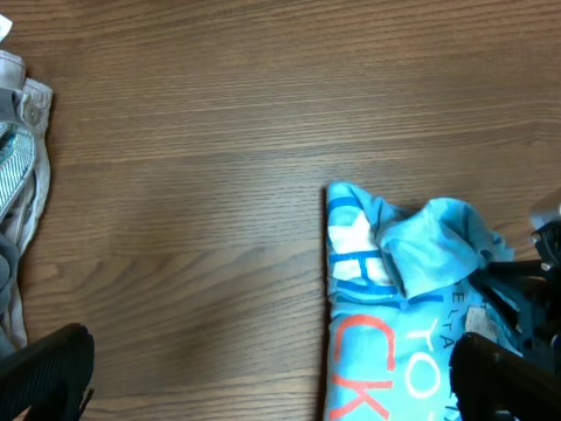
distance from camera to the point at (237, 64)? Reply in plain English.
It's about 14.5 in away.
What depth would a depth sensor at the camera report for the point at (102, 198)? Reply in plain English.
Somewhere near 13.6 in.
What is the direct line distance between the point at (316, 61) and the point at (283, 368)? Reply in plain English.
~11.8 in
